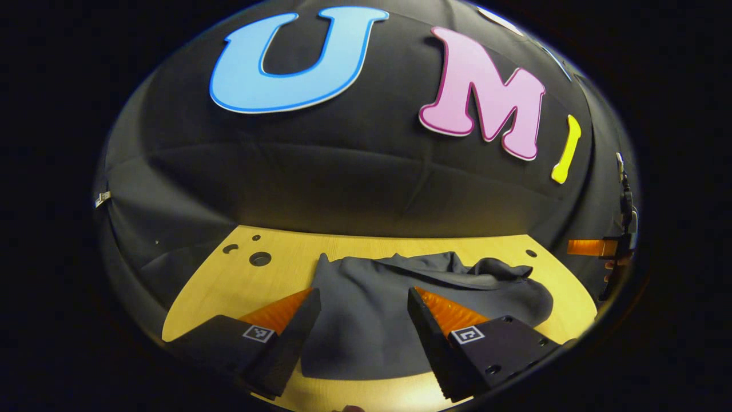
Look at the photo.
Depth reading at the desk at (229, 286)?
about 24.6cm

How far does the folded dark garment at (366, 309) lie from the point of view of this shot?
about 26.2cm

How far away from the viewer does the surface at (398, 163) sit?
about 31.6cm

